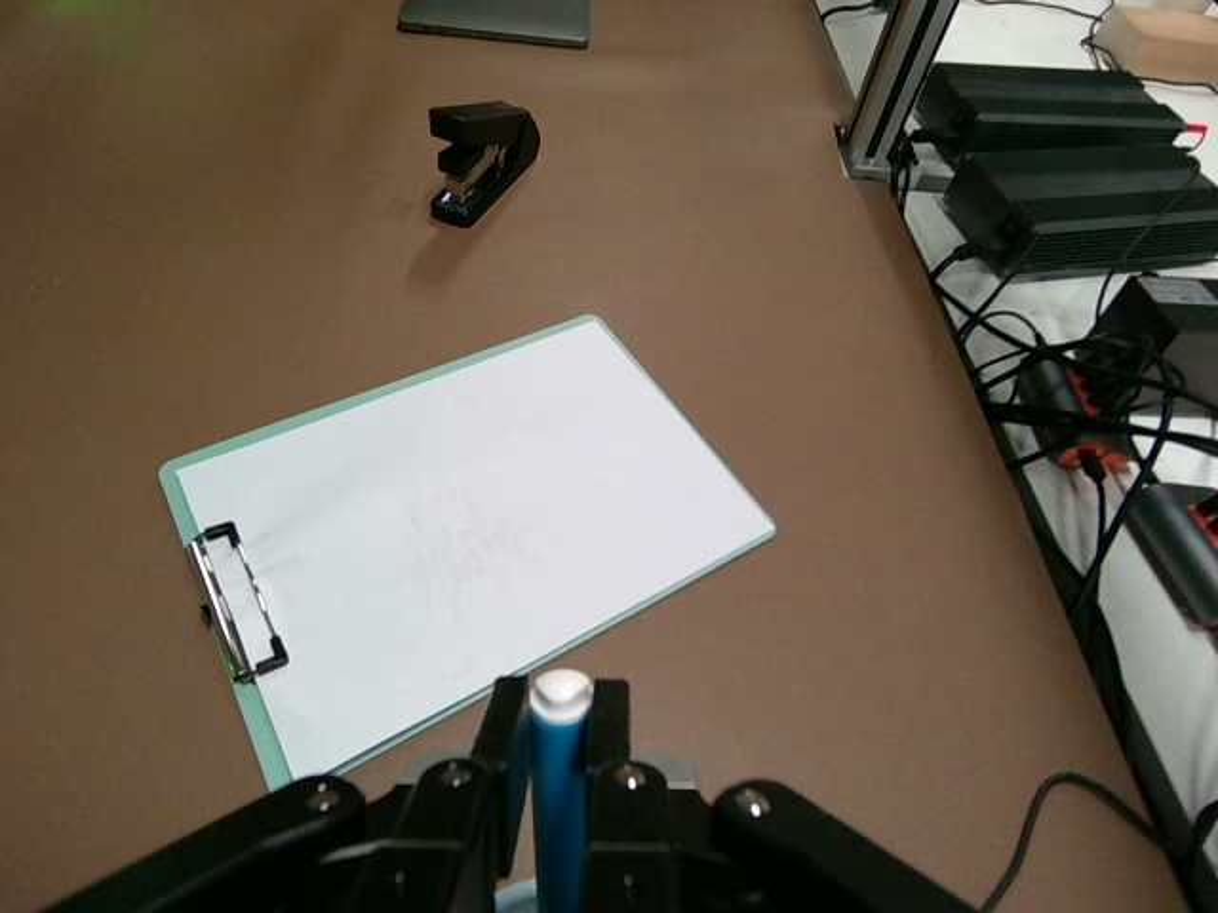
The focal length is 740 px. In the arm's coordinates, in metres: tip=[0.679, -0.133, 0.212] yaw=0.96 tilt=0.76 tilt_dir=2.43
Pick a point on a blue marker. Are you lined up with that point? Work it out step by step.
Blue marker: pixel (558, 799)
Going straight down, the gripper lands at: (565, 727)
Gap right in the image ≈ -0.001 m
Gap up in the image ≈ -0.016 m
Image right, in the arm's axes = (cos(yaw), sin(yaw)) = (cos(0.96), sin(0.96)) = (0.574, 0.819)
Image up, in the arm's axes = (-sin(yaw), cos(yaw)) = (-0.819, 0.574)
Move = gap right * image right + gap up * image up = -0.001 * (0.574, 0.819) + (-0.016) * (-0.819, 0.574) = (0.013, -0.010) m
Target = tip + move = (0.679, -0.133) + (0.013, -0.010) = (0.692, -0.143) m
Distance to move = sqrt(0.013^2 + (-0.010)^2) = 0.016 m
Lined up (within 0.02 m)? 0.016 < 0.02, so yes
